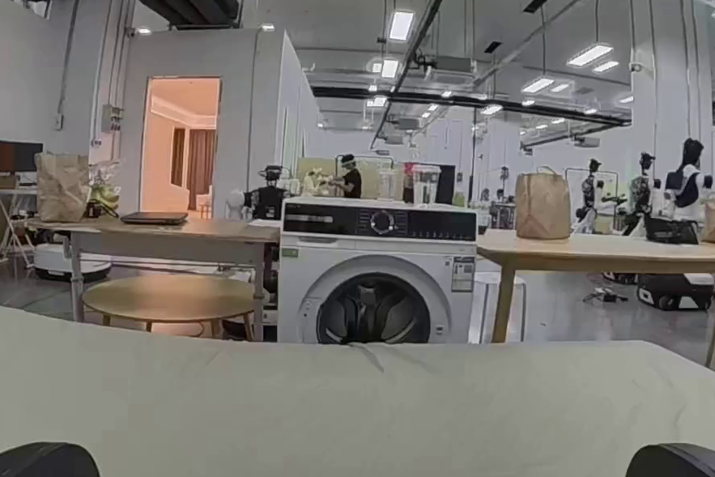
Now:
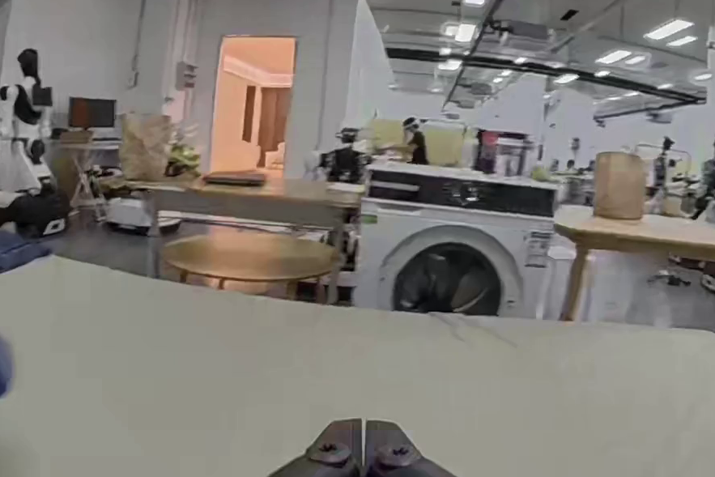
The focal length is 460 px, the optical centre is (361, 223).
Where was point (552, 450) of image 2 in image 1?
[479, 475]
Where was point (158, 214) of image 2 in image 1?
[81, 257]
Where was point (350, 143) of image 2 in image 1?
[274, 181]
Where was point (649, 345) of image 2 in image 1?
[581, 359]
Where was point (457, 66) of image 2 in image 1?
[383, 102]
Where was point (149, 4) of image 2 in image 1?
[75, 45]
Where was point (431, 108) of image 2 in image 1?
[359, 146]
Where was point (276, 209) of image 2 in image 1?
[196, 248]
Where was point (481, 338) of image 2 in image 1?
[402, 367]
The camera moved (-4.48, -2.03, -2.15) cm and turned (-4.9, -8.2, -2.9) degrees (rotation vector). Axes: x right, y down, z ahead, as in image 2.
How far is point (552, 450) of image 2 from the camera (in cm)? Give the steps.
Same point in image 1: (479, 475)
Lens distortion: too large to triangulate
Depth by eye ≈ 48.1 cm
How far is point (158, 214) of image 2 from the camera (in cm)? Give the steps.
Same point in image 1: (81, 257)
Lens distortion: too large to triangulate
Depth by eye ≈ 174.0 cm
